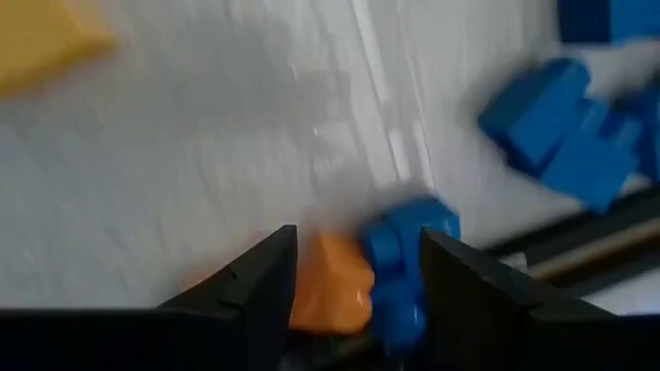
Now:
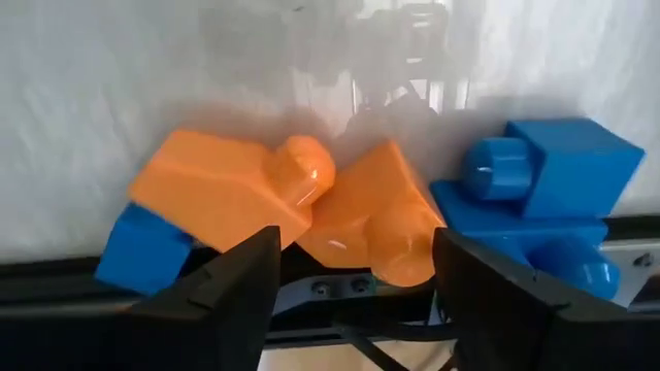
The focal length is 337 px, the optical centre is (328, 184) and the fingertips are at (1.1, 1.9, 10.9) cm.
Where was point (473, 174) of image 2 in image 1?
[368, 254]
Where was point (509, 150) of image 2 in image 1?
[383, 234]
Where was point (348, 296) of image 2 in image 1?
[315, 366]
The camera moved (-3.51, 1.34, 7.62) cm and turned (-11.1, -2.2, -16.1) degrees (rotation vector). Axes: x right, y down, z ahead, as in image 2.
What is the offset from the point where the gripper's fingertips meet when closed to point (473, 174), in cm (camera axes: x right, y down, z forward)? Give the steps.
Same point in image 1: (368, 254)
Lens distortion: small
Corrected for the turn = (368, 254) rotated by (11.1, 2.2, 16.1) degrees = (368, 199)
Shift in x = 368 - 473 = -105 px
Pixels from centre = 368 - 328 = 40 px
Depth = (focal length * move right - pixels from centre * move ahead) / shift = (337 * (-3.51) - 40 * 7.62) / (-105) = (-1182.87 - 304.8) / (-105) = -1487.67 / (-105) = 14.2 cm
Right of the camera = (x - centre x) * depth / focal length = (473 - 328) * 14.2 / 337 = 6.1 cm
Down from the camera = (y - centre y) * depth / focal length = (174 - 184) * 14.2 / 337 = -0.4 cm
Offset = (right, down, depth) - fingertips = (6.1, -0.4, 14.2) - (1.1, 1.9, 10.9) = (5.0, -2.3, 3.3) cm
Between the fingers? no
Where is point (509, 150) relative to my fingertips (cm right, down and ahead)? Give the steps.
Same point in image 1: (383, 234)
Lens distortion: small
Corrected for the turn = (383, 234) rotated by (11.1, 2.2, 16.1) degrees = (389, 184)
Shift in x = 389 - 509 = -120 px
Pixels from centre = 389 - 328 = 61 px
Depth = (focal length * move right - pixels from centre * move ahead) / shift = (337 * (-3.51) - 61 * 7.62) / (-120) = (-1182.87 - 464.82) / (-120) = -1647.69 / (-120) = 13.7 cm
Right of the camera = (x - centre x) * depth / focal length = (509 - 328) * 13.7 / 337 = 7.4 cm
Down from the camera = (y - centre y) * depth / focal length = (150 - 184) * 13.7 / 337 = -1.4 cm
Offset = (right, down, depth) - fingertips = (7.4, -1.4, 13.7) - (1.1, 1.9, 10.9) = (6.3, -3.3, 2.8) cm
Between the fingers? no
